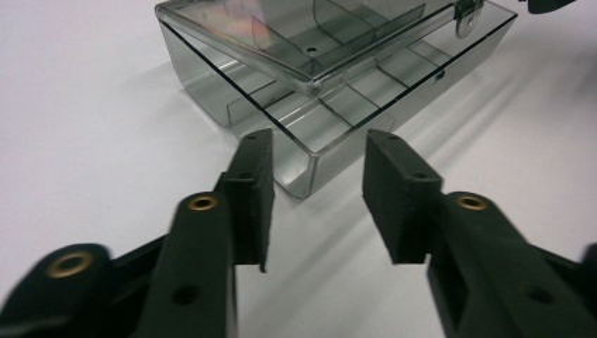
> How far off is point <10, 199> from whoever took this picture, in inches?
About 5.7 inches from the camera.
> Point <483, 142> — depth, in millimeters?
Close to 188 millimeters.
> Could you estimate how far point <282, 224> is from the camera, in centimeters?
About 14.8 centimeters from the camera.
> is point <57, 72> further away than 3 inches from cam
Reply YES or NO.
YES
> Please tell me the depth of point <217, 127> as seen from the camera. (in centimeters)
Close to 18.1 centimeters.
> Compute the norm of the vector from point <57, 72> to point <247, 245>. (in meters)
My estimate is 0.209 meters.
